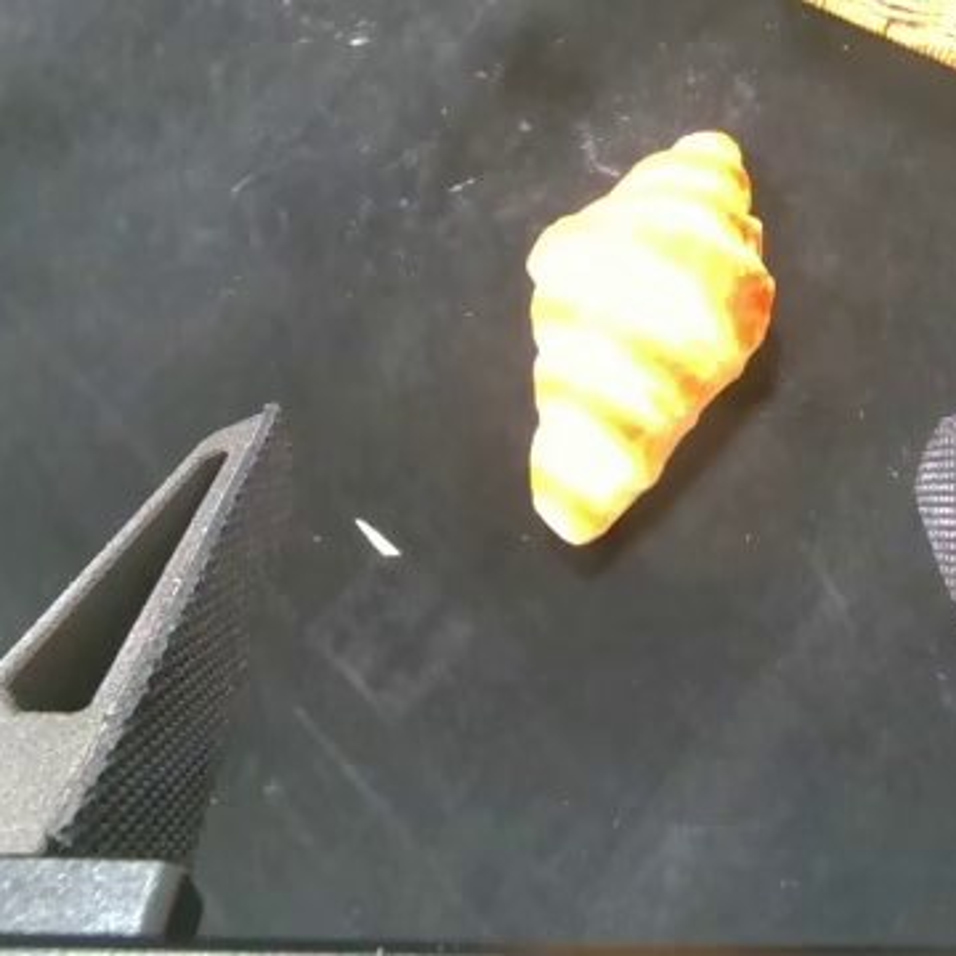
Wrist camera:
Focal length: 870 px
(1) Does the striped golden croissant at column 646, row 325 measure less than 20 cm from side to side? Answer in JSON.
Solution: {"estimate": true}
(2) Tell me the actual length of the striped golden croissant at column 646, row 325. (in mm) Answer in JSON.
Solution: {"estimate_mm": 118}
